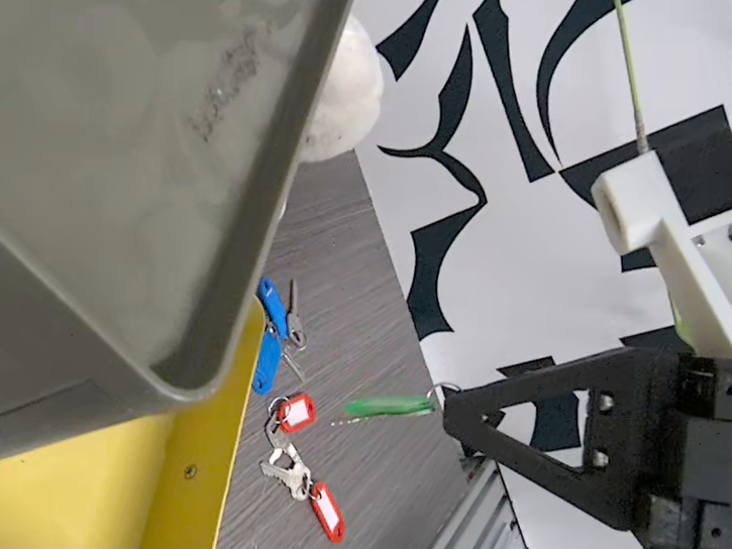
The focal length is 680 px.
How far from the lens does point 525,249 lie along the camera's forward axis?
75.7 centimetres

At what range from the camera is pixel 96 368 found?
100 mm

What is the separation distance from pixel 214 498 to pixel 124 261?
24.8cm

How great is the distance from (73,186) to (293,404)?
0.407 metres

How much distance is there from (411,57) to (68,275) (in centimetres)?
70.9

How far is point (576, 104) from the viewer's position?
718mm

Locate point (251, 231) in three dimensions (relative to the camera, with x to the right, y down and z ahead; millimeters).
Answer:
(-25, -8, 143)

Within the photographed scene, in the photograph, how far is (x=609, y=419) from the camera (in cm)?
27.7

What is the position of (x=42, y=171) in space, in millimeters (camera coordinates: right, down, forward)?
(-51, -16, 102)

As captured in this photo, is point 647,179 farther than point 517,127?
No

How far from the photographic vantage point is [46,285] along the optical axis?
88 millimetres

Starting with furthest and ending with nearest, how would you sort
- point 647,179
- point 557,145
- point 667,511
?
point 557,145 → point 647,179 → point 667,511

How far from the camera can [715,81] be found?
67.3 centimetres

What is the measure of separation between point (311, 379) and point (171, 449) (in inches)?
6.93

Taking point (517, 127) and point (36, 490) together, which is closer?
point (36, 490)

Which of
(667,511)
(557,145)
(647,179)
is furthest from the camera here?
(557,145)

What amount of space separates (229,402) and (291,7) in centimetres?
23.0

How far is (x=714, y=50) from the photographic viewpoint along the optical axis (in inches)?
26.38

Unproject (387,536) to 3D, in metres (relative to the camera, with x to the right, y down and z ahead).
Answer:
(0.016, 0.209, 0.566)

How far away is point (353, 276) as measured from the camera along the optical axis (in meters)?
0.649

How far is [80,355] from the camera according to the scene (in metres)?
0.098

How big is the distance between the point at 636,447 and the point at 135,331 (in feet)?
0.704
